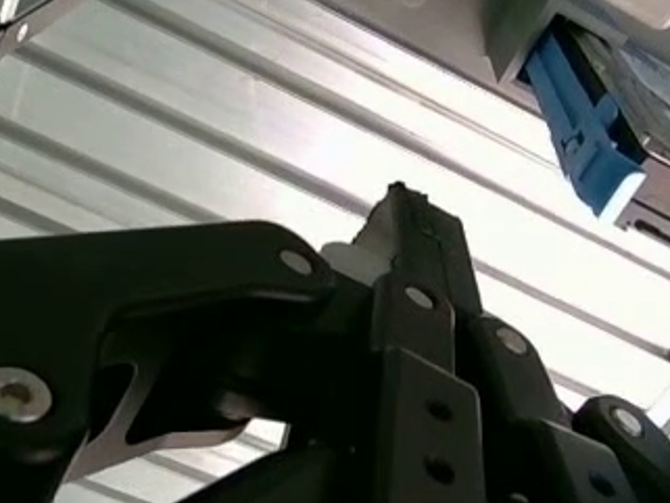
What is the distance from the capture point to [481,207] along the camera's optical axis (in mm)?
388

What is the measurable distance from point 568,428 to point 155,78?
29.8 cm

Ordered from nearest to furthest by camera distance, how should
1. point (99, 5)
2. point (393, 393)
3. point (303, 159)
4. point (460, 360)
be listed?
1. point (393, 393)
2. point (460, 360)
3. point (99, 5)
4. point (303, 159)

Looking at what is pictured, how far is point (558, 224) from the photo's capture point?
15.37 inches

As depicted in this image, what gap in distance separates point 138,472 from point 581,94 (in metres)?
0.34

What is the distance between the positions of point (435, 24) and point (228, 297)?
0.27 meters

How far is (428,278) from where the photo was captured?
5.15 inches

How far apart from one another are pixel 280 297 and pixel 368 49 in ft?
0.88

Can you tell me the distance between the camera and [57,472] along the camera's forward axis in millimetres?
72

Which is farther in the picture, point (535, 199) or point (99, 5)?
point (535, 199)

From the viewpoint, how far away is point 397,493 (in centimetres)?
7.6

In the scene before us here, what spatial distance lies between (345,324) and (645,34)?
0.27m

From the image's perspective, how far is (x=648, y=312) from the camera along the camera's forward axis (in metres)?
0.41

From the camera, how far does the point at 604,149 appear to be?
21.0 centimetres

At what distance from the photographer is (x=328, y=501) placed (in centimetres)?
8.2

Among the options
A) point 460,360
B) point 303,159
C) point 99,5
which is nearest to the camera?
point 460,360

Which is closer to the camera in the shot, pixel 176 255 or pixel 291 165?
pixel 176 255

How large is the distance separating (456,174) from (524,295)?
0.07 m

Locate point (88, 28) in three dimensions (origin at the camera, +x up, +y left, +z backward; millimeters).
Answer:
(95, 105, -358)

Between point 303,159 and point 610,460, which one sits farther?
point 303,159

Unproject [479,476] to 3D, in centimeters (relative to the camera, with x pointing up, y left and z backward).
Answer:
(-2.3, -1.5, -8.4)

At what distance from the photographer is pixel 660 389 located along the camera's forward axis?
0.43 metres

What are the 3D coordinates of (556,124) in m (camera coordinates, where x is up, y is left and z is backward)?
(0.039, -0.069, -0.256)
